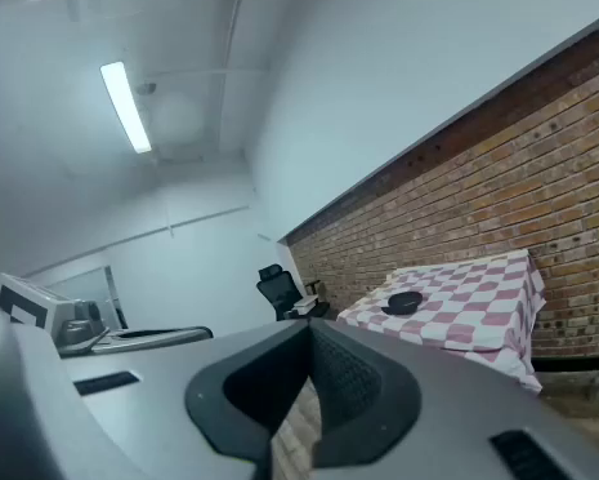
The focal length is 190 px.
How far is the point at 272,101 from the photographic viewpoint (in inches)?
71.51

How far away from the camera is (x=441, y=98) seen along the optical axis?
1.932 ft

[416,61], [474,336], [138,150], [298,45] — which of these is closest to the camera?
[474,336]

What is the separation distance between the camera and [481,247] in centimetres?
75.4

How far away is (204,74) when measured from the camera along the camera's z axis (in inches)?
62.31

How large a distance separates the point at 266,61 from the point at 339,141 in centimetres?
143.0

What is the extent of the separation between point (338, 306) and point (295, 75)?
2452 millimetres

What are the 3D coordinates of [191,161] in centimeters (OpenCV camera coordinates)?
(-181.0, -126.0, 288.5)

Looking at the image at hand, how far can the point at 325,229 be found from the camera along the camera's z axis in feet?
6.550

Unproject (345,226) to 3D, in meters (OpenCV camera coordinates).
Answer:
(0.411, -0.118, 1.691)

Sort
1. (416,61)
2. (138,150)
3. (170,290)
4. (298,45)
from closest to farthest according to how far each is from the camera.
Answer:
(416,61)
(298,45)
(138,150)
(170,290)

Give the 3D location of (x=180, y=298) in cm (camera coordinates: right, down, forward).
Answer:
(-169.3, 84.8, 254.6)

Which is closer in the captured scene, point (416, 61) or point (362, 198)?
point (416, 61)

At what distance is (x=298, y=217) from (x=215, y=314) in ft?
6.102

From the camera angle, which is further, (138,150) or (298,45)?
(138,150)

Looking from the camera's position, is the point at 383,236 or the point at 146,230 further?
the point at 146,230

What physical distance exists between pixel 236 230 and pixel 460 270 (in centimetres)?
282.7

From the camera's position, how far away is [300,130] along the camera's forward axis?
1.567 meters

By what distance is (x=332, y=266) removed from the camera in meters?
2.090

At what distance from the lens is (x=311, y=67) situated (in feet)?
3.834

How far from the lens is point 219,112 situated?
2.185m

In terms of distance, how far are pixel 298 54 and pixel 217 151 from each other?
2266 millimetres

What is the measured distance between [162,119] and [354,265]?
9.308 feet
